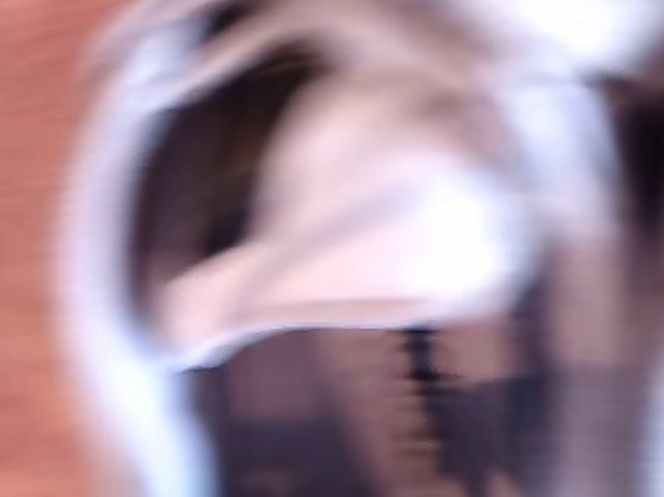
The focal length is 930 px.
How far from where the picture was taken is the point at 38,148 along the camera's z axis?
0.827 ft

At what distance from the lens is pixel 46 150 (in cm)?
25.1

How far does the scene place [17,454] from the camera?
0.810 feet

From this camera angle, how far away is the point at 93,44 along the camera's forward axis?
249 millimetres

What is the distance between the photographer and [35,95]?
0.254 m

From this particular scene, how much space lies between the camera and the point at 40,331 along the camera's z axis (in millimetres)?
247

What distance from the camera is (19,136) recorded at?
10.02 inches

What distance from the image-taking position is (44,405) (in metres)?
0.245
